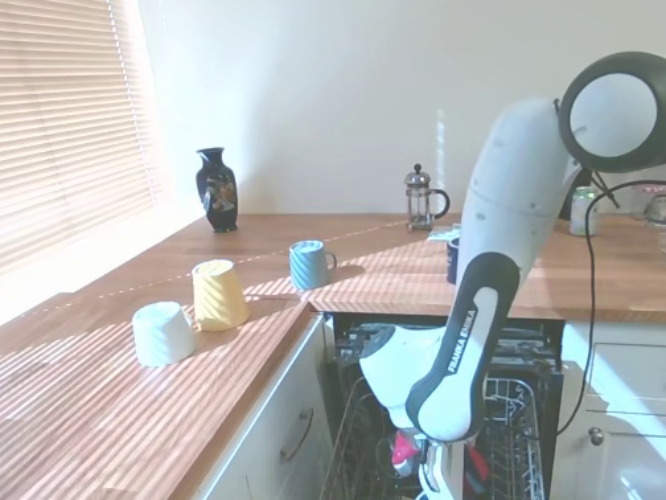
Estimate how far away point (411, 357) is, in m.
0.740
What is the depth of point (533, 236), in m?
0.591
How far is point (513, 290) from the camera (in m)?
0.585
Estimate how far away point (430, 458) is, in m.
0.752
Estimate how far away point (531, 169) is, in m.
0.559
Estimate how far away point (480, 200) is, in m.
0.598
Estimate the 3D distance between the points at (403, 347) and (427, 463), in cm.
16.6
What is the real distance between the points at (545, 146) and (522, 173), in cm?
3.6
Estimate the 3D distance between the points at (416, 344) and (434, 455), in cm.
16.7
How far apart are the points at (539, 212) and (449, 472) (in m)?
0.405
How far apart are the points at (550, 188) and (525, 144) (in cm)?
5.6
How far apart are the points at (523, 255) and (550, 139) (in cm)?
12.8
